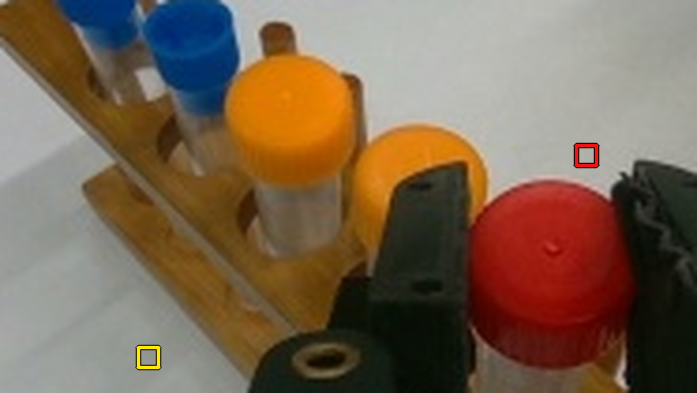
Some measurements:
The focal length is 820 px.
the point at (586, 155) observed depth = 283 mm
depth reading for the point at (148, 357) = 253 mm
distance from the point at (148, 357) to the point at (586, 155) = 160 mm
